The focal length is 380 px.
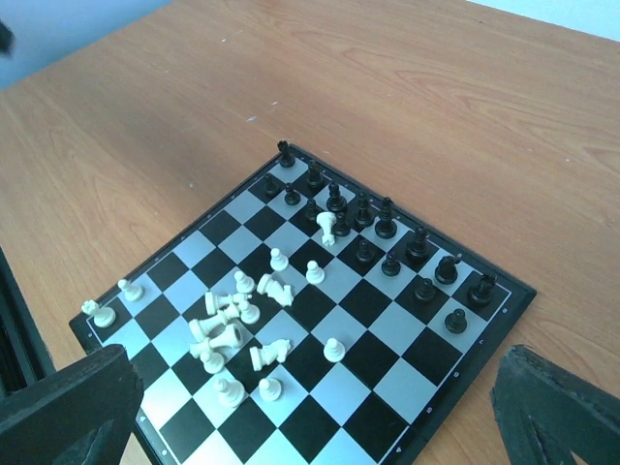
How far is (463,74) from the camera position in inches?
18.63

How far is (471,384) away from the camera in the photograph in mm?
274

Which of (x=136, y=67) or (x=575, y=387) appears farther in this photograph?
(x=136, y=67)

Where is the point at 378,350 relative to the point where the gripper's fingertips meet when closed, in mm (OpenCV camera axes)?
(50, 55, 188)

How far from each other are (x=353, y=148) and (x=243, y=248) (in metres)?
0.173

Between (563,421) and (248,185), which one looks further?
(248,185)

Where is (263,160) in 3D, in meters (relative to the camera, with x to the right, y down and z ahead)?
(-0.054, -0.083, 0.440)

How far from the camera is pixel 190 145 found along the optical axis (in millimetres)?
476

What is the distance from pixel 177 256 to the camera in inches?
14.23

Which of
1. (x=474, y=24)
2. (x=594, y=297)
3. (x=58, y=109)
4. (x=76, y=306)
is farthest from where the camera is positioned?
(x=58, y=109)

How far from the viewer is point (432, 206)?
14.50 inches

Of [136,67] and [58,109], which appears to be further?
[136,67]

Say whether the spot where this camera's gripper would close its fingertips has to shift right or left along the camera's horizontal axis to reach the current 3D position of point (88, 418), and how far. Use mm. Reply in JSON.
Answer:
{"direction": "left", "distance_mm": 45}

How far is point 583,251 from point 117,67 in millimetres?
690

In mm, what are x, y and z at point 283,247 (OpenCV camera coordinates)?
(-25, 14, 348)

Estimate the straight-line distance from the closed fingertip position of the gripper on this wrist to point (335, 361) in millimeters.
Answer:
199

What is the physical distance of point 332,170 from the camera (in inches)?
15.56

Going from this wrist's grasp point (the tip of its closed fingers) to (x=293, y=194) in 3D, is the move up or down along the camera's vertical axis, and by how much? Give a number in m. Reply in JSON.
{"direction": "up", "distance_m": 0.071}

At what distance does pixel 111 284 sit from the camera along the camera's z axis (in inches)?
14.72

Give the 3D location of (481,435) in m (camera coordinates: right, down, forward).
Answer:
(0.117, 0.139, 0.256)

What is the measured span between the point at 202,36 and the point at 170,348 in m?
0.538

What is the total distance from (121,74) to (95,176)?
0.232 m

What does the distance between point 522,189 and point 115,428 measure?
0.383 metres

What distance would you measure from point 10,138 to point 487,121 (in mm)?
651

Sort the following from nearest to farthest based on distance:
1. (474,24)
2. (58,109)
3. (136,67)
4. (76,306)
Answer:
(76,306) < (474,24) < (58,109) < (136,67)

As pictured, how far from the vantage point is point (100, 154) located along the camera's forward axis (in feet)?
1.622

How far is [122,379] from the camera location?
0.281 ft
